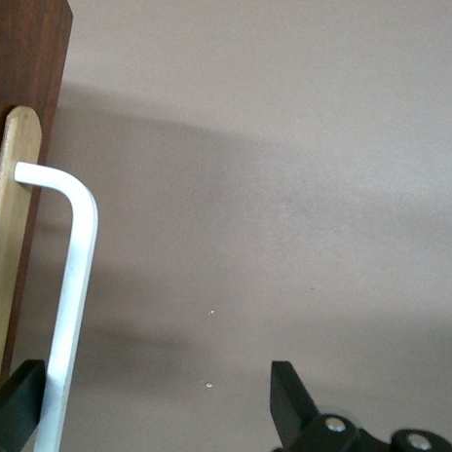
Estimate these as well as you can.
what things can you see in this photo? a curved handle, wood pieces, gripper fingers, a plain surface
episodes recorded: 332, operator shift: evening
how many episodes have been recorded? 332 episodes have been recorded.
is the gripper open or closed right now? open
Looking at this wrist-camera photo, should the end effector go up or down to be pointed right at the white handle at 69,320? In image space, the end effector points at the white handle at 69,320 after moving up.
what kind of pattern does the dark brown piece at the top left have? it has a wood grain pattern.
